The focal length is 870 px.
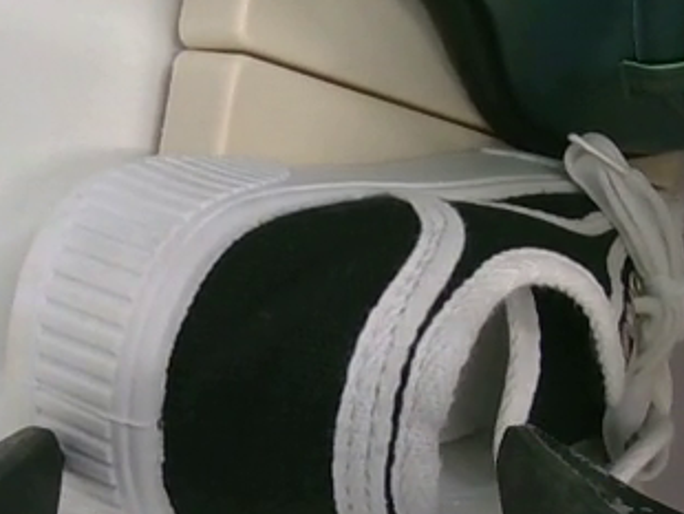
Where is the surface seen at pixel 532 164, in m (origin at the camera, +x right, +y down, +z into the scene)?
(0.054, -0.026, 0.250)

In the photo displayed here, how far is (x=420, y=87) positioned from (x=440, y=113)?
0.014 metres

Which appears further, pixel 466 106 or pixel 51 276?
pixel 466 106

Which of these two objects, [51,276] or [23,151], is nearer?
[51,276]

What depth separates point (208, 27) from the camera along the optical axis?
200mm

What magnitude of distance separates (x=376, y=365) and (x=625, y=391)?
0.091 meters

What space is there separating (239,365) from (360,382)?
0.065 ft

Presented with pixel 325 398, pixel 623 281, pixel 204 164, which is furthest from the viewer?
pixel 623 281

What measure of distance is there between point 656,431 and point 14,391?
0.144 metres

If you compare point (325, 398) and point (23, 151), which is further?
point (23, 151)

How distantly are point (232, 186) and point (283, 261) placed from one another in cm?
1.9

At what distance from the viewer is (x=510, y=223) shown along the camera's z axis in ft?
0.555

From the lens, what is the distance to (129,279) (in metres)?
0.143

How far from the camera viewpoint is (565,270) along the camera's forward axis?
0.546ft

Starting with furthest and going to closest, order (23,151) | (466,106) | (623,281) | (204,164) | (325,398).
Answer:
(466,106), (623,281), (23,151), (204,164), (325,398)

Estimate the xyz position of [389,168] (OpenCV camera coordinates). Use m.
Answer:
(0.012, -0.022, 0.221)

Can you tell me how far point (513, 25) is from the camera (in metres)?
0.217

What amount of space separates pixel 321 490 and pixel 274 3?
115 millimetres

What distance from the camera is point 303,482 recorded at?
13.6 centimetres

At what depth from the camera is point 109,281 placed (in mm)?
144

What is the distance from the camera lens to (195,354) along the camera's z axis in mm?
138

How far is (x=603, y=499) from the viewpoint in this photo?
0.105 metres

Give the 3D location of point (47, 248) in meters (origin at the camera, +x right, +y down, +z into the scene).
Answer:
(-0.052, -0.002, 0.152)
